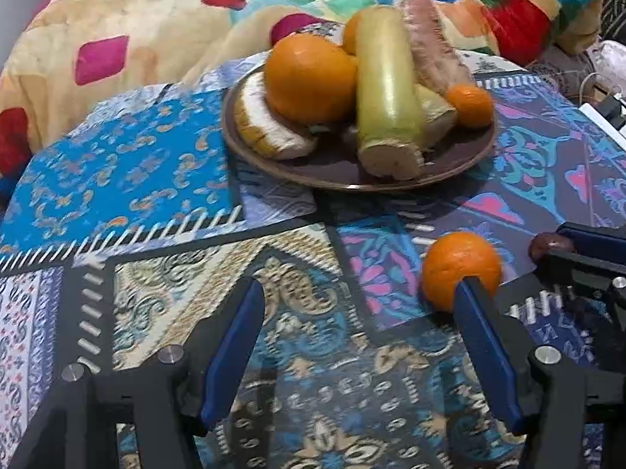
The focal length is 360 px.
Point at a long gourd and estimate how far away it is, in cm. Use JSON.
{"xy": [390, 118], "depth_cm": 17.0}
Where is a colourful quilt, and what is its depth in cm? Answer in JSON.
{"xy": [119, 30], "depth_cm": 42.8}
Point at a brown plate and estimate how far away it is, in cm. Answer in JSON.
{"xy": [331, 165], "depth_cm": 21.2}
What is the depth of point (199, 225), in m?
0.184
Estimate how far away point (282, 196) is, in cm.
20.2
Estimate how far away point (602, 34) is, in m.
0.847
